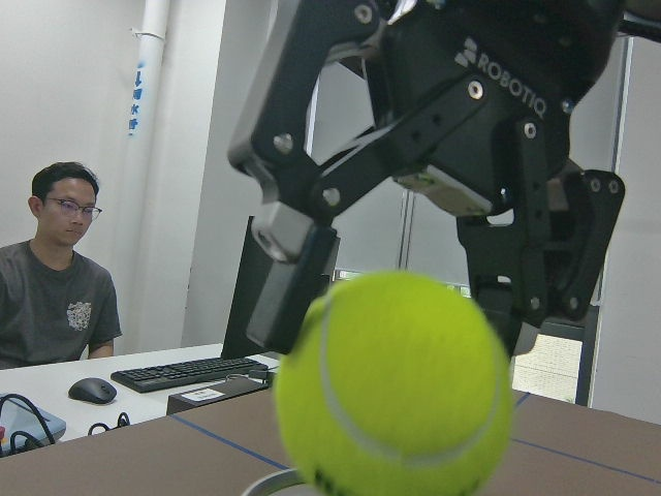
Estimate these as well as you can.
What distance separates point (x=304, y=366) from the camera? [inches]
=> 5.2 inches.
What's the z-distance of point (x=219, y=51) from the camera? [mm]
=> 2341 millimetres.
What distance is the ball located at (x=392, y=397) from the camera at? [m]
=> 0.123 metres.
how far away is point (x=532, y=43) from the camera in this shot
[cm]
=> 15.8 centimetres.
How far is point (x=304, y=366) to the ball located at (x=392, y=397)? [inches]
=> 1.0 inches.
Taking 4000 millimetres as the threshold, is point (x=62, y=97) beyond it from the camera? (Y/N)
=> N.
